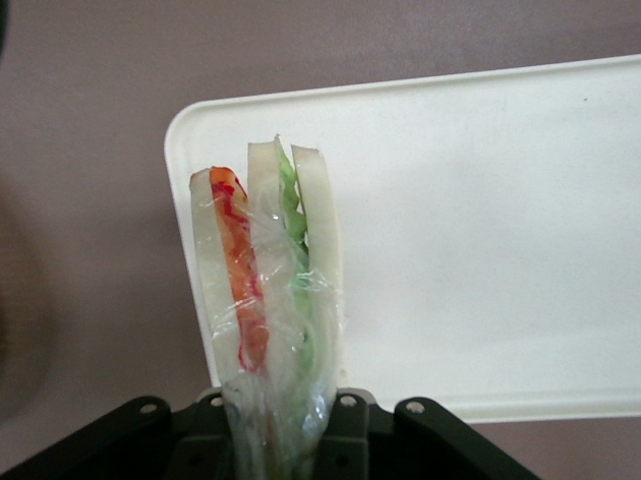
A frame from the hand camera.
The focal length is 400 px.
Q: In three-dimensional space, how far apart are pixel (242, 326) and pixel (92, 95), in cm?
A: approx 25.0 centimeters
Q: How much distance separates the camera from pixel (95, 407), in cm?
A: Close to 35.5 centimeters.
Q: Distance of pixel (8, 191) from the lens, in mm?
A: Around 305 millimeters.
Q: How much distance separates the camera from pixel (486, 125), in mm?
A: Around 269 millimeters.
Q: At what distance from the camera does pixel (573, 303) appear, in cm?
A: The camera is 29.9 centimeters from pixel (573, 303).
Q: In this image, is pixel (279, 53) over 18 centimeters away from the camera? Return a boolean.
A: true
